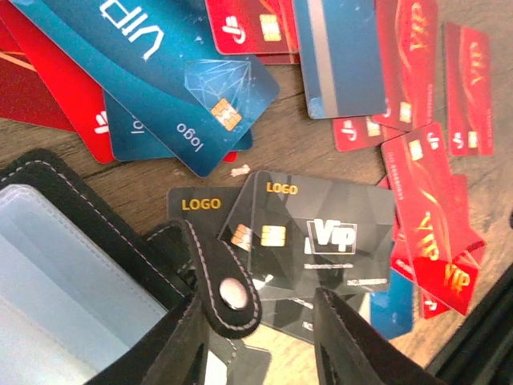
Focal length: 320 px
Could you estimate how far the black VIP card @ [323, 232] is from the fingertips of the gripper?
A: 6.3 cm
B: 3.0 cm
A
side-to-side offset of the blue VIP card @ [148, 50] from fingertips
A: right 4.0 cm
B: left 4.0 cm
B
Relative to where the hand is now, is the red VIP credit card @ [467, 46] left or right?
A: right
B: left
A
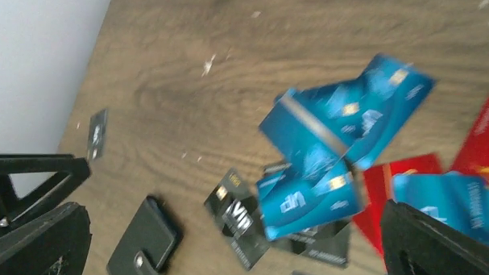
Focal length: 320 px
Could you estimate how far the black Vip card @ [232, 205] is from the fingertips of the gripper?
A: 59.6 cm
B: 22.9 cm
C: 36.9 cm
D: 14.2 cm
B
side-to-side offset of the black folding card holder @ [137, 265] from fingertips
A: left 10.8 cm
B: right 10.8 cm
A
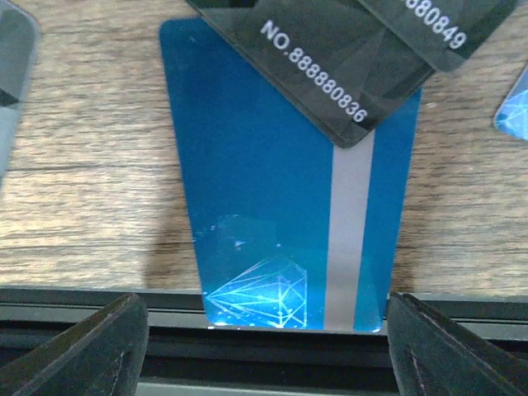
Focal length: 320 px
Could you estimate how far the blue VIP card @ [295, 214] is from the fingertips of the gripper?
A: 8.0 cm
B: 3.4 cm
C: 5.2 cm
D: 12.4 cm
B
